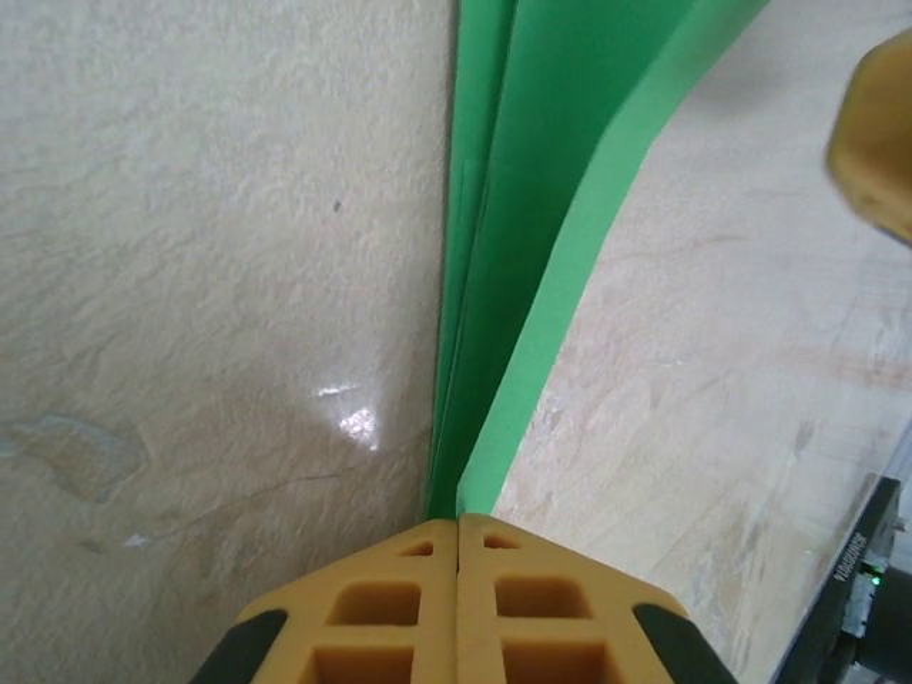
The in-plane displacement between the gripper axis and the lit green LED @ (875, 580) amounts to 253 millimetres right and 204 millimetres down.
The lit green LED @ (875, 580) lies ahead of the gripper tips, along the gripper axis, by 166 millimetres.
